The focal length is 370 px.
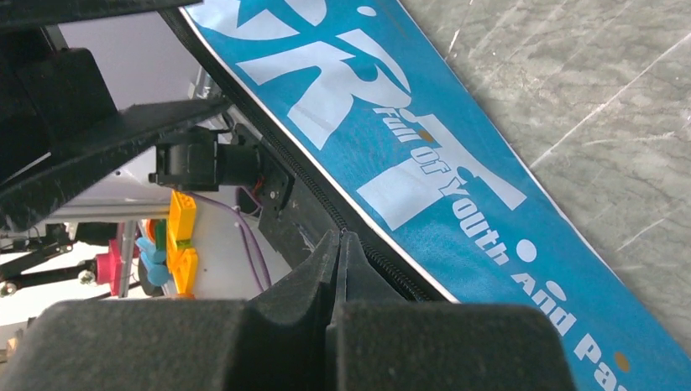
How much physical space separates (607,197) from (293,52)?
0.730 feet

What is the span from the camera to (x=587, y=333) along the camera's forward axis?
0.603 feet

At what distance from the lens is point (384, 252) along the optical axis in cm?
16.4

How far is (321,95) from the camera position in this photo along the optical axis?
0.214 m

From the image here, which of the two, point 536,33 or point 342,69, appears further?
point 536,33

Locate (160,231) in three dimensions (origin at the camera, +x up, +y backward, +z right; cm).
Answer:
(-8.8, -91.0, -45.6)

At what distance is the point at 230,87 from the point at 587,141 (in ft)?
0.755

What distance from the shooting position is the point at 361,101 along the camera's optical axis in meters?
0.222

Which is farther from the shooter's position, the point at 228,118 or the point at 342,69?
the point at 228,118

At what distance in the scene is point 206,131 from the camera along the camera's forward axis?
0.482 m

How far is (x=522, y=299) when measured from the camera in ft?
0.568

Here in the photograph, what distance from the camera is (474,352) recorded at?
0.099ft

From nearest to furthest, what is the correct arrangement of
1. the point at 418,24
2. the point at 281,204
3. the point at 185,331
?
the point at 185,331, the point at 418,24, the point at 281,204

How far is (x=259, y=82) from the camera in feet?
0.676

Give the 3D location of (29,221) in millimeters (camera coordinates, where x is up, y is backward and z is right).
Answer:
(-12, -171, -146)

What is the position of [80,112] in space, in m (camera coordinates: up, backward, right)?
(0.047, -0.209, -0.151)

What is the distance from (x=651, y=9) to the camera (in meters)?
0.210

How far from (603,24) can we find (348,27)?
17.2 cm

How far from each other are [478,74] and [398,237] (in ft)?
0.645

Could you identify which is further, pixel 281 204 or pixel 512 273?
pixel 281 204

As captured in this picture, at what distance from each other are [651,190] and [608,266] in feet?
0.170

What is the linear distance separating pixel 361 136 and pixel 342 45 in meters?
0.090

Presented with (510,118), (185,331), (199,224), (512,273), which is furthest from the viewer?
(199,224)
